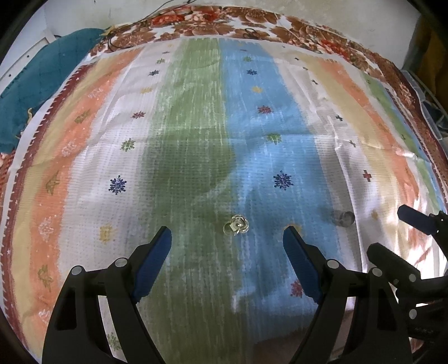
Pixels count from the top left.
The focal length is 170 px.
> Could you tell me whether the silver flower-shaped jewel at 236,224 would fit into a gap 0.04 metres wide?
Yes
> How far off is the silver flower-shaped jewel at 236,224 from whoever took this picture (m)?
I'd say 0.162 metres.
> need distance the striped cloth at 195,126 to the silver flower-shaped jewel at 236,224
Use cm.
Roughly 13.3 centimetres in a straight line.
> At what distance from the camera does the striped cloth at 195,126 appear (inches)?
The depth is 8.3 inches.
